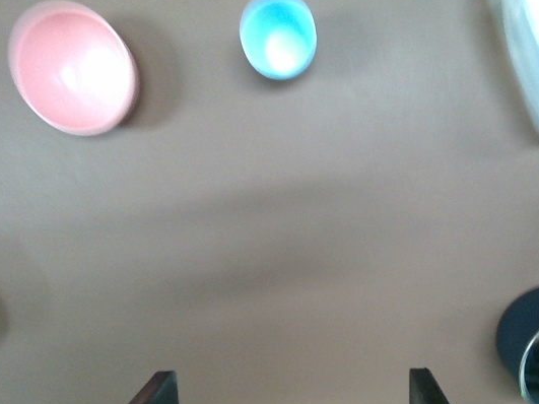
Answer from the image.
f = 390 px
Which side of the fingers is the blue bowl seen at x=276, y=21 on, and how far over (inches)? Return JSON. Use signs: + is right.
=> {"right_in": -1.5}
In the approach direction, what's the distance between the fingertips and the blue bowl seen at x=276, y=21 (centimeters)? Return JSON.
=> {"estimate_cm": 31.7}
